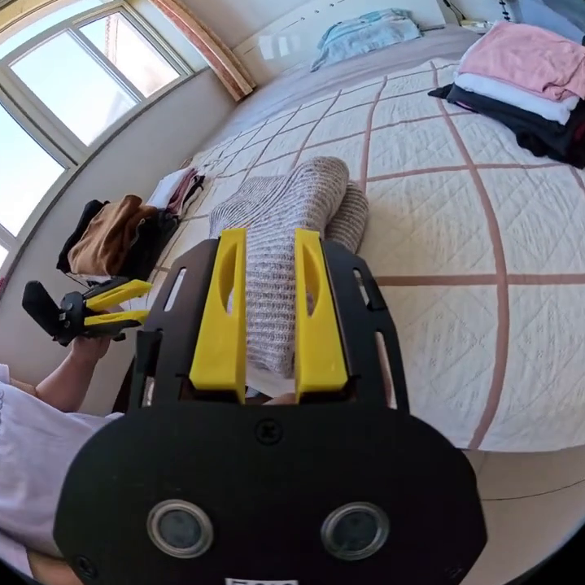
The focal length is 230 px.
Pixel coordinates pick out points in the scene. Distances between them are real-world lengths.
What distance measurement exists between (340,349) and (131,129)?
1.88 metres

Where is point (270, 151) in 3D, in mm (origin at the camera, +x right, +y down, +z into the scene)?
(-66, -451, 639)

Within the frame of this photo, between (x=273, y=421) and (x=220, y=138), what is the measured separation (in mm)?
1584

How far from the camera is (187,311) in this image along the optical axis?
76 mm

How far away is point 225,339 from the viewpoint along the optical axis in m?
0.07

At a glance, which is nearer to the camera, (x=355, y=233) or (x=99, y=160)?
(x=355, y=233)

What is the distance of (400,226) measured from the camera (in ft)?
0.92

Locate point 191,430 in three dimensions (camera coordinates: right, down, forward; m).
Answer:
(-0.024, 0.034, 0.047)

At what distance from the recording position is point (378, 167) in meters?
0.36

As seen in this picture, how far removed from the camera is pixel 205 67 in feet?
4.49

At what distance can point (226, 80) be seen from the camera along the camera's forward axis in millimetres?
1462

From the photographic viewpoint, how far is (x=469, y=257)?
0.21 metres

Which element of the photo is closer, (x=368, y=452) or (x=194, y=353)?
(x=368, y=452)

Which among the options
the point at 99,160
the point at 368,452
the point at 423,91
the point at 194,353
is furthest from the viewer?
the point at 99,160

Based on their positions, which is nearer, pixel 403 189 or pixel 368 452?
pixel 368 452

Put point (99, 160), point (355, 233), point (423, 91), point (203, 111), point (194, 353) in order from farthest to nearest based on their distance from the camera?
point (203, 111)
point (99, 160)
point (423, 91)
point (355, 233)
point (194, 353)

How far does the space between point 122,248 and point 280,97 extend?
4.125 ft

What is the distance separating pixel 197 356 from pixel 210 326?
0.01 metres

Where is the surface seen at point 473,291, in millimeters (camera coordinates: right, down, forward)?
(192, 5, 198)

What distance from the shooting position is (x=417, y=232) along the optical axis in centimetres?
26.4

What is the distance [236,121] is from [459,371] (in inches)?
67.20

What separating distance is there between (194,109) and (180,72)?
688 millimetres

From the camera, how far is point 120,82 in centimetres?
96.6
